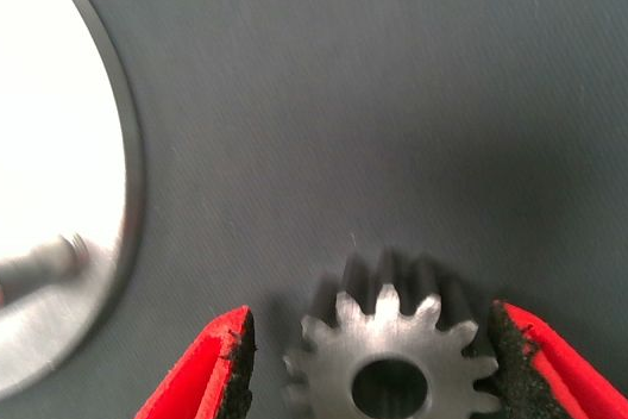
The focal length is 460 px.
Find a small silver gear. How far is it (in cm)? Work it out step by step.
Pixel: (363, 339)
Endpoints: (286, 387), (473, 381)
Size in the image = √((473 - 286)² + (387 - 381)²) = 187 px
True size ≈ 3.6 cm
Distance = focal length × true size / size in the image = 460 × 3.6 / 187 = 8.9 cm
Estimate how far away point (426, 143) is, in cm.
9.9
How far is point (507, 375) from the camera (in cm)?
8.6
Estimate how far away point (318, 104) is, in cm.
10.0
